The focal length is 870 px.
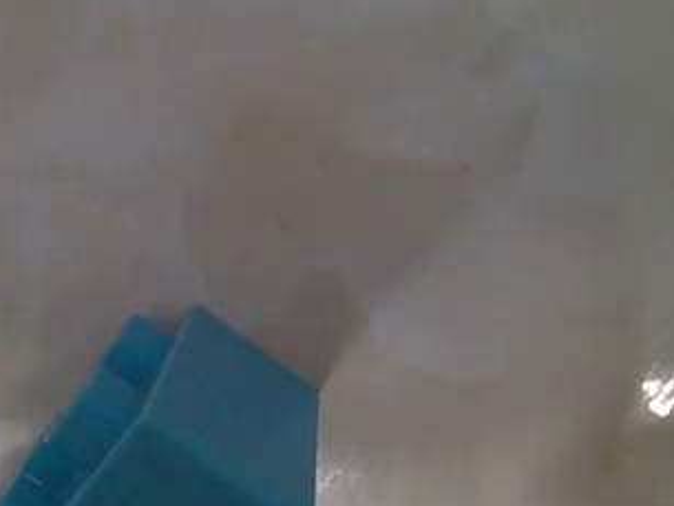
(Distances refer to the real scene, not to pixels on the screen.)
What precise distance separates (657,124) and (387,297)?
0.034m

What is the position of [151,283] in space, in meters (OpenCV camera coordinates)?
(-0.022, 0.004, 0.103)

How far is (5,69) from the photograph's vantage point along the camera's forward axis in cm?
9.7

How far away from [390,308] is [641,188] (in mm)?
30

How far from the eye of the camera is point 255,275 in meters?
0.103

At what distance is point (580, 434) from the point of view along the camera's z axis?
0.356 ft

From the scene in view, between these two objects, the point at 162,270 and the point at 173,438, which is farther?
the point at 162,270

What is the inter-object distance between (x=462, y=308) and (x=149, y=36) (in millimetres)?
47

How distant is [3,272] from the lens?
4.04 inches

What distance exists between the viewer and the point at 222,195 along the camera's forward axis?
0.101 meters

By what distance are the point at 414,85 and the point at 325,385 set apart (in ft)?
0.120

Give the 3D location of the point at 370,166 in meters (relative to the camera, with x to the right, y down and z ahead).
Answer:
(0.003, -0.010, 0.100)

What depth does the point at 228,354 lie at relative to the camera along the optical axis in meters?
0.097

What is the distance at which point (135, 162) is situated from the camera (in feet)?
0.327

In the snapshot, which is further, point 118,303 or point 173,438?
point 118,303

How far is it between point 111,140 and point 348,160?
0.089 ft

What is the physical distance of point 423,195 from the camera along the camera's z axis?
0.331 ft

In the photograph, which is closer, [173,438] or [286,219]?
[173,438]

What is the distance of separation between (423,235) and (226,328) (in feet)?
0.082

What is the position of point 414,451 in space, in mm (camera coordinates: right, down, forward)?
(9, 25, 109)

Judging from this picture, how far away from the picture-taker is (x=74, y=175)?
10.0cm
